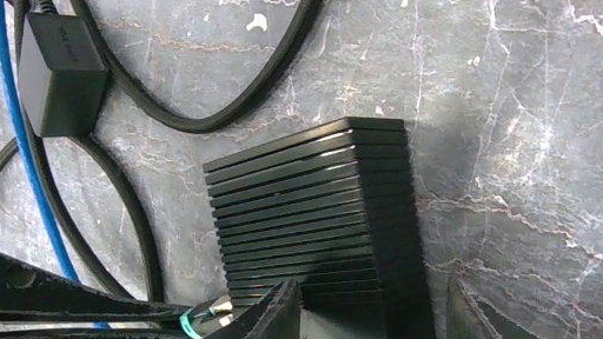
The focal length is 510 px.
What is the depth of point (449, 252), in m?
0.154
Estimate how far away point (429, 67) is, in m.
0.150
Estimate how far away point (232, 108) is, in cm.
19.3
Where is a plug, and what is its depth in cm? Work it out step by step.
Pixel: (63, 73)
Edge pixels: (54, 137), (70, 16)
Span in the image = sqrt((70 - 54)^2 + (137 - 16)^2) = 122 px
Real span ≈ 6.0 cm
Distance from the camera = focal length * real span / span in the image = 510 * 6.0 / 122 = 25.1 cm
